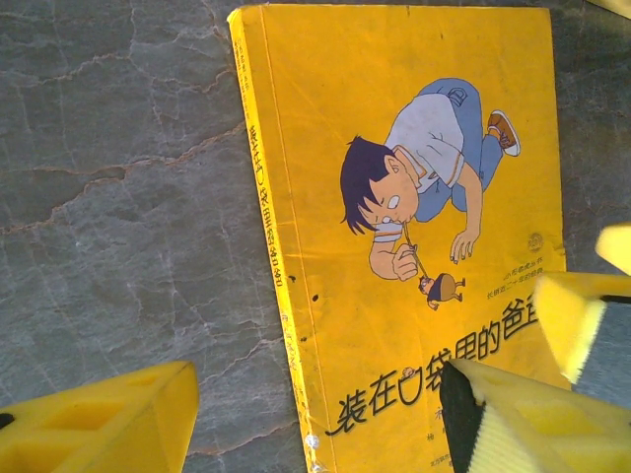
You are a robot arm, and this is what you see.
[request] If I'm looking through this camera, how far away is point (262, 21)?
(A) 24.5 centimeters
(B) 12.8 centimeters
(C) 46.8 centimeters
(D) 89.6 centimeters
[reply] B
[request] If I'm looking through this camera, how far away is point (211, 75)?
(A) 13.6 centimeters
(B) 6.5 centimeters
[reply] A
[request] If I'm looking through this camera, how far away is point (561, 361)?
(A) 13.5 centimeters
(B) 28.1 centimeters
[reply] A
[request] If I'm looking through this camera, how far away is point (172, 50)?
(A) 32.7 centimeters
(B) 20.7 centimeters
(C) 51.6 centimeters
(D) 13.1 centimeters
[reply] D
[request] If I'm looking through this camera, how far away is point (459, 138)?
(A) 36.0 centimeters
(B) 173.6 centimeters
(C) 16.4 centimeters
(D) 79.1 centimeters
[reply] C
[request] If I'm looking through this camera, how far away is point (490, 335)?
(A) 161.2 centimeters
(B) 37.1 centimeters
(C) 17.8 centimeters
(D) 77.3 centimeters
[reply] C
